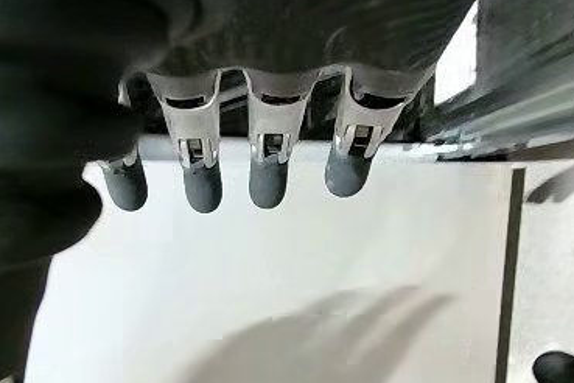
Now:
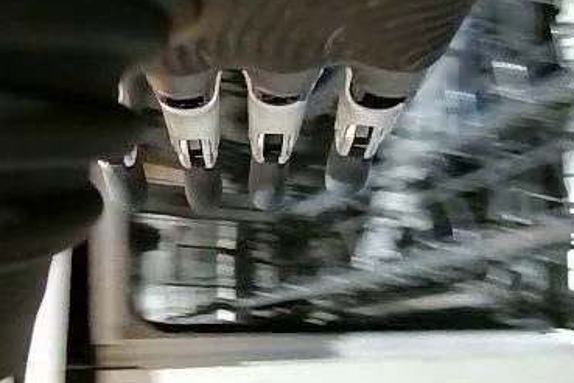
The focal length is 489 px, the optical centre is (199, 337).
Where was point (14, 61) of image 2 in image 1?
on the gripper
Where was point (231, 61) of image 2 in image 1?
on the gripper
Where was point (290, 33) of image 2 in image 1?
on the gripper
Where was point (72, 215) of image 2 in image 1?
on the gripper
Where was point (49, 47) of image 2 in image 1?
on the gripper
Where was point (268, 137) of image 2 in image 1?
on the gripper
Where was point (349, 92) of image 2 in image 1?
on the gripper
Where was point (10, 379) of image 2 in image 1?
on the gripper
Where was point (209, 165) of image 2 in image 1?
on the gripper
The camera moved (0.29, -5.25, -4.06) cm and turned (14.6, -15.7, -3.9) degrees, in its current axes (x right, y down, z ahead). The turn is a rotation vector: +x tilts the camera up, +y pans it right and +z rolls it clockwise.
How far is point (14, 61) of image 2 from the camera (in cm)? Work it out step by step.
Same point in image 1: it moves with the camera, so can't triangulate
Estimated depth ≈ 4.7 cm
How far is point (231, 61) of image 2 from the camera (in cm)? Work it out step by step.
Same point in image 1: it moves with the camera, so can't triangulate
Estimated depth ≈ 7.6 cm
